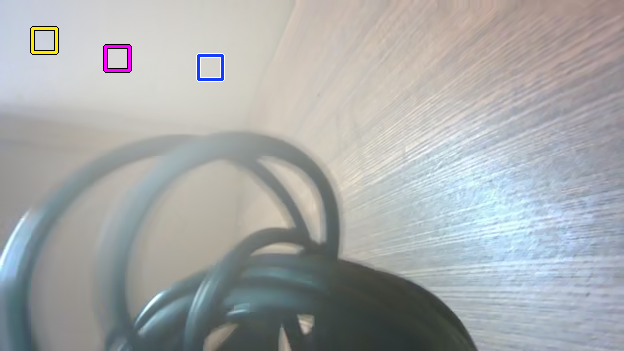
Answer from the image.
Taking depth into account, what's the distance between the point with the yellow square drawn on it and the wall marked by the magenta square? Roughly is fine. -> 12 centimetres.
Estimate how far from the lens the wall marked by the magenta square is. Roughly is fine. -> 67 centimetres.
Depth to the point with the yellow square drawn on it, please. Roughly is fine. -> 61 centimetres.
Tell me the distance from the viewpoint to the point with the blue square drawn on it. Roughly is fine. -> 71 centimetres.
